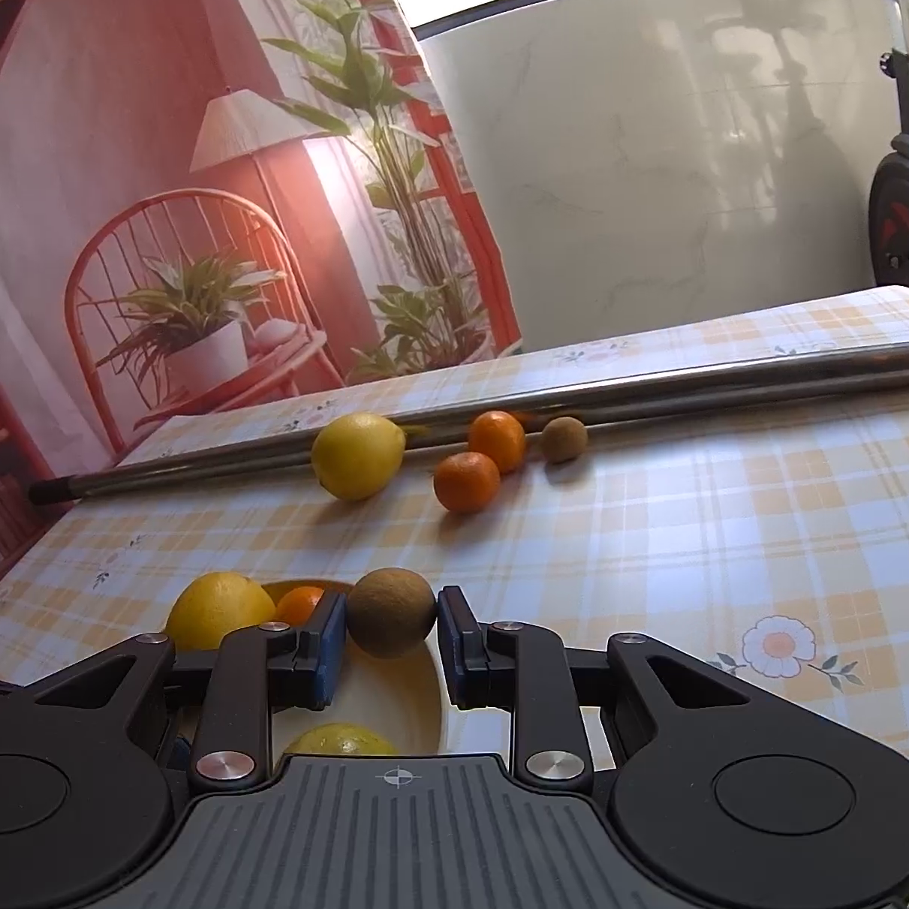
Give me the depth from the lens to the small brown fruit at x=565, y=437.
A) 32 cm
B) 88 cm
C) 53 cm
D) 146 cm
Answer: A) 32 cm
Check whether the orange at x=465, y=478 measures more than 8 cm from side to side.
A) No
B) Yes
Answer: A) No
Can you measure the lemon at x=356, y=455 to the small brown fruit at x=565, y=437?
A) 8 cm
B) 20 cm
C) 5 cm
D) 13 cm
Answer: D) 13 cm
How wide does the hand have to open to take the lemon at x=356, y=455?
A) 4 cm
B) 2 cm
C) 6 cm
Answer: C) 6 cm
